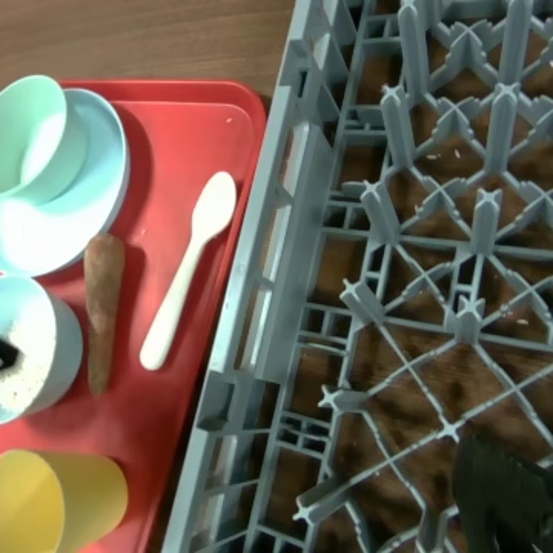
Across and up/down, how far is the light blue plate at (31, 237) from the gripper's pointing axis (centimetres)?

17 centimetres left, then 9 centimetres down.

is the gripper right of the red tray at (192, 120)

Yes.

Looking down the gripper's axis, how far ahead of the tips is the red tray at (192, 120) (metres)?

0.36 metres.

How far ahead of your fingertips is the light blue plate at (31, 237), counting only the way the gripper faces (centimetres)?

36 centimetres.

